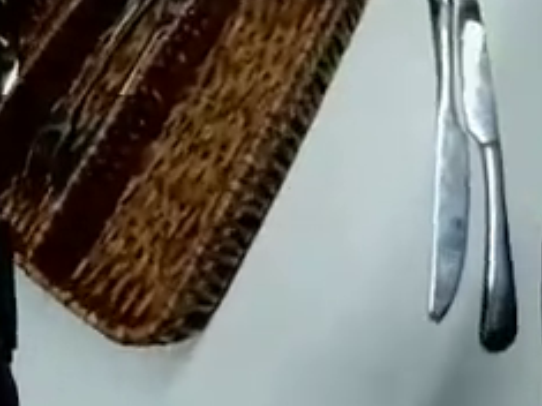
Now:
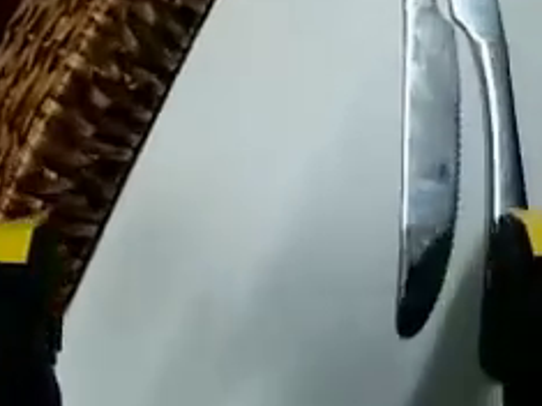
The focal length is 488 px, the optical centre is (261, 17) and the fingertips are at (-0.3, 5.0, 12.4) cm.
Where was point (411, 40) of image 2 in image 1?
[441, 141]
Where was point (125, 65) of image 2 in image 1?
[269, 160]
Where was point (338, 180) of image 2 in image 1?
[388, 242]
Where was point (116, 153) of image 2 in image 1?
[257, 213]
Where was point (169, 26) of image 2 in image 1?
[291, 135]
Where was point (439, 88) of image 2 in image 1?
[457, 174]
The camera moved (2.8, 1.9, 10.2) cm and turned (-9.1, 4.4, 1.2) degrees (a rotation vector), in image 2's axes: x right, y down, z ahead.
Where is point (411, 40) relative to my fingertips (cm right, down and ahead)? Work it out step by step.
Match in image 1: (441, 141)
Lens distortion: too large to triangulate
Estimated depth ~ 16.5 cm
Right of the camera ~ 5.3 cm
Down from the camera ~ 0.8 cm
Offset = (right, down, depth) - fingertips = (5.3, 0.8, 16.5) - (-0.3, 5.0, 12.4) = (5.6, -4.2, 4.1) cm
Between the fingers? no
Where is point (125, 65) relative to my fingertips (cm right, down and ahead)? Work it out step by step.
Match in image 1: (269, 160)
Lens distortion: small
Corrected for the turn = (269, 160) rotated by (9.1, -4.4, -1.2) degrees = (234, 79)
Shift in x = 234 - 125 = 109 px
Pixels from centre = 234 - 261 = -27 px
Depth = (focal length * move right - pixels from centre * move ahead) / shift = (488 * 2.8 - (-27) * 10.2) / 109 = (1366.4 - (-275.4)) / 109 = 1641.8 / 109 = 15.1 cm
Right of the camera = (x - centre x) * depth / focal length = (125 - 261) * 15.1 / 488 = -4.2 cm
Down from the camera = (y - centre y) * depth / focal length = (65 - 17) * 15.1 / 488 = 1.5 cm
Offset = (right, down, depth) - fingertips = (-4.2, 1.5, 15.1) - (-0.3, 5.0, 12.4) = (-3.9, -3.5, 2.7) cm
Between the fingers? no
